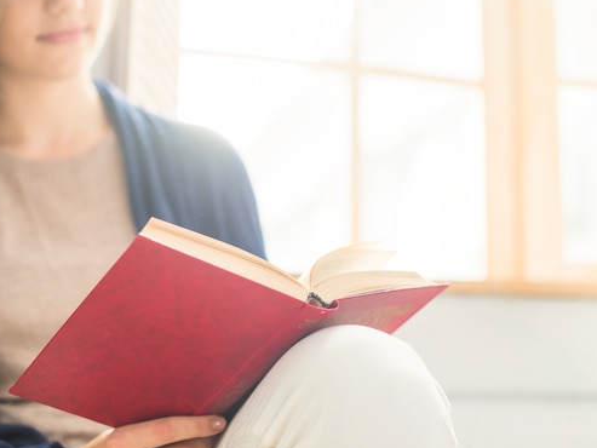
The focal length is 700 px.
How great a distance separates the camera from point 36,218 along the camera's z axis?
3.14 feet

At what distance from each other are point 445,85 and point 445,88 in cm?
2

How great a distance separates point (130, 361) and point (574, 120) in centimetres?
183

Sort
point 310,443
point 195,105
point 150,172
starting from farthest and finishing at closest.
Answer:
1. point 195,105
2. point 150,172
3. point 310,443

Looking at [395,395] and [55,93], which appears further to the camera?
[55,93]

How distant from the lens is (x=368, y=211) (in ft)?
6.96

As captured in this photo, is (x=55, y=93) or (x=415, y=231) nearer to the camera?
(x=55, y=93)

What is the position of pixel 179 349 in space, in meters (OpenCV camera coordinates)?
(-0.10, 0.10, 0.57)

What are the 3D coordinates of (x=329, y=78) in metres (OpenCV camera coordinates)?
(0.08, -0.39, 1.84)

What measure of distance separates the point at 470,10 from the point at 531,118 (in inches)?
17.3

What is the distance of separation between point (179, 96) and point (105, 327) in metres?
1.21

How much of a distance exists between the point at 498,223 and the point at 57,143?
115 cm

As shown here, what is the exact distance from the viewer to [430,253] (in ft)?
6.60

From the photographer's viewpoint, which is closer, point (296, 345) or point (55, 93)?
point (296, 345)

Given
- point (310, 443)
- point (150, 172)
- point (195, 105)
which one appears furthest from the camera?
point (195, 105)

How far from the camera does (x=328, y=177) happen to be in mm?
1927

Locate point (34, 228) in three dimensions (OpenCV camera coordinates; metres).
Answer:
(-0.36, 0.01, 0.95)

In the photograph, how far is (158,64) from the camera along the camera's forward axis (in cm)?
144

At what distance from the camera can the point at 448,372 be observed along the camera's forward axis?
1297 mm

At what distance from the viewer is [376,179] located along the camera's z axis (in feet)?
7.98

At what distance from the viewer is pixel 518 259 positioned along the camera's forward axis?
5.76 feet

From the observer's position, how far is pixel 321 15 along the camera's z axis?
6.30 ft

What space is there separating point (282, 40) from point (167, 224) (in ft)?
4.63
